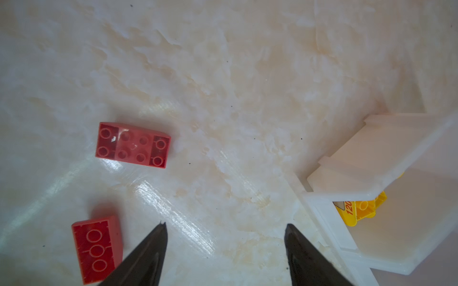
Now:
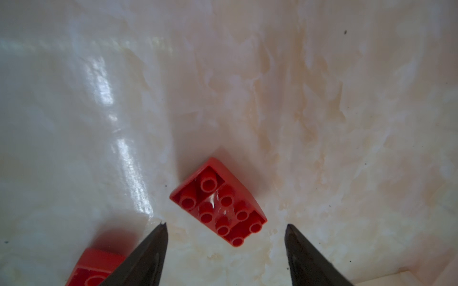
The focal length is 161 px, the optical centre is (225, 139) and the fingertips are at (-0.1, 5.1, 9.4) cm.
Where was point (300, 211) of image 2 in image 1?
[211, 123]
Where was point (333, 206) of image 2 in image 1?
[236, 104]
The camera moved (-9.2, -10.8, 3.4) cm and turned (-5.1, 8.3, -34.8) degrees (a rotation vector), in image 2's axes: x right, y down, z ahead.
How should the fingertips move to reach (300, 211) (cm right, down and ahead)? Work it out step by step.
Match in image 1: (211, 123)
Lens distortion: small
With the camera's turn undone = (211, 123) rotated by (5.1, -8.3, 34.8) degrees = (205, 96)
Disparity in y = 96 - 211 = -115 px
Pixels from centre = 96 - 139 = -43 px
Depth = (focal length * move down - pixels from centre * move ahead) / disparity = (161 * (-10.8) - (-43) * 3.4) / (-115) = (-1738.8 - (-146.2)) / (-115) = -1592.6 / (-115) = 13.8 cm
Right of the camera ~ 6.4 cm
Down from the camera ~ 5.7 cm
From the fingertips = (right, down, depth) - fingertips = (6.4, 5.7, 13.8) - (-0.1, 5.1, 9.4) = (6.5, 0.6, 4.4) cm
Would the fingertips close on that exact spot? no
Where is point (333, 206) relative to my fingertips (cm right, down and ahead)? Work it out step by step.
Match in image 1: (236, 104)
Lens distortion: small
With the camera's turn undone = (236, 104) rotated by (5.1, -8.3, 34.8) degrees = (237, 96)
Disparity in y = 96 - 206 = -110 px
Pixels from centre = 96 - 139 = -43 px
Depth = (focal length * move down - pixels from centre * move ahead) / disparity = (161 * (-10.8) - (-43) * 3.4) / (-110) = (-1738.8 - (-146.2)) / (-110) = -1592.6 / (-110) = 14.5 cm
Right of the camera ~ 9.8 cm
Down from the camera ~ 5.7 cm
From the fingertips = (right, down, depth) - fingertips = (9.8, 5.7, 14.5) - (-0.1, 5.1, 9.4) = (9.9, 0.6, 5.1) cm
Would the fingertips close on that exact spot? no
